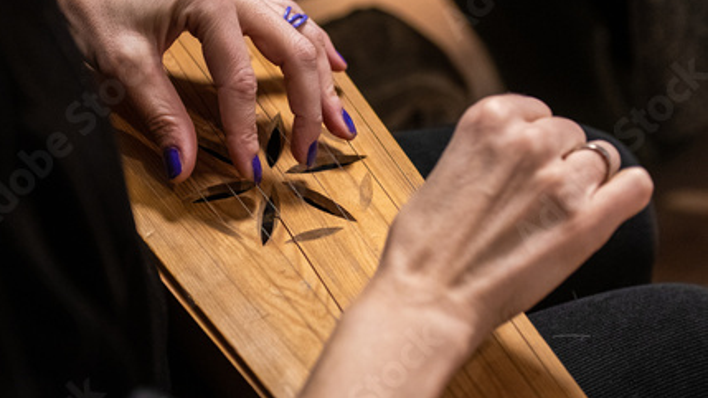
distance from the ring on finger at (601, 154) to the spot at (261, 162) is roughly 18.1 cm
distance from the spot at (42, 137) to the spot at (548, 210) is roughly 21.9 cm
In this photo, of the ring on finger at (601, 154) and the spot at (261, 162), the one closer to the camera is the ring on finger at (601, 154).
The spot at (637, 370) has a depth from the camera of 61.5 cm.
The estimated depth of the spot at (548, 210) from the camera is 52.2 cm.
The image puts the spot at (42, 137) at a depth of 45.5 cm.
